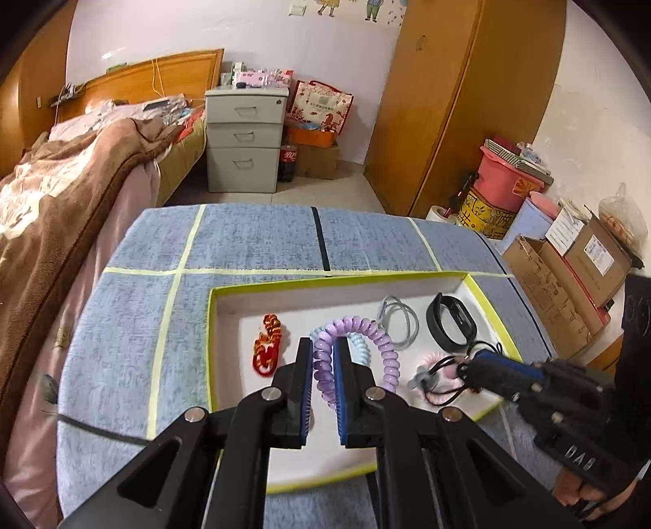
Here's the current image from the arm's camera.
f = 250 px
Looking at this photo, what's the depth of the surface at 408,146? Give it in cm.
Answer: 104.4 cm
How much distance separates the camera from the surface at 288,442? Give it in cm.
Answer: 6.6 cm
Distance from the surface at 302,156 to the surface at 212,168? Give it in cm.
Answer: 55.4 cm
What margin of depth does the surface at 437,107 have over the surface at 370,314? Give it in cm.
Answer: 53.9 cm
